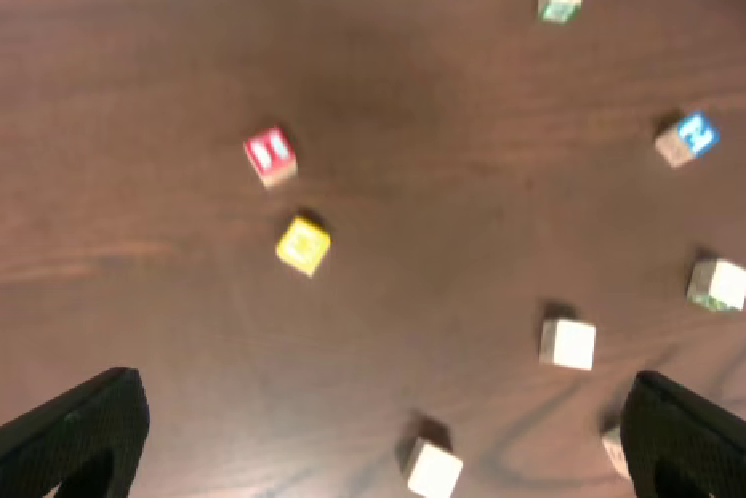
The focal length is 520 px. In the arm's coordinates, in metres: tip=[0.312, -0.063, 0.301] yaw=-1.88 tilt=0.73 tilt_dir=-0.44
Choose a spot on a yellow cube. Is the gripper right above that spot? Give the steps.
Yellow cube: pixel (303, 245)
Going straight down, the gripper lands at: (332, 364)
Gap right in the image ≈ -0.024 m
Gap up in the image ≈ 0.084 m
Image right, in the arm's axes = (cos(yaw), sin(yaw)) = (cos(-1.88), sin(-1.88)) = (-0.304, -0.953)
Image up, in the arm's axes = (-sin(yaw), cos(yaw)) = (0.953, -0.304)
Move = gap right × image right + gap up × image up = -0.024 × (-0.304, -0.953) + 0.084 × (0.953, -0.304) = (0.087, -0.003) m
Target = tip + move = (0.312, -0.063) + (0.087, -0.003) = (0.399, -0.066) m
Length of the move = √(0.087² + (-0.003)²) = 0.087 m
Lined up (within 0.02 m)? 0.087 ≥ 0.02, so no
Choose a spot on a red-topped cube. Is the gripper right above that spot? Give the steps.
Red-topped cube: pixel (268, 148)
Going straight down, the gripper lands at: (332, 364)
Gap right in the image ≈ -0.053 m
Gap up in the image ≈ 0.157 m
Image right, in the arm's axes = (cos(yaw), sin(yaw)) = (cos(-1.88), sin(-1.88)) = (-0.304, -0.953)
Image up, in the arm's axes = (-sin(yaw), cos(yaw)) = (0.953, -0.304)
Move = gap right × image right + gap up × image up = -0.053 × (-0.304, -0.953) + 0.157 × (0.953, -0.304) = (0.166, 0.003) m
Target = tip + move = (0.312, -0.063) + (0.166, 0.003) = (0.478, -0.060) m
Length of the move = √(0.166² + 0.003²) = 0.166 m
Lined up (within 0.02 m)? 0.166 ≥ 0.02, so no
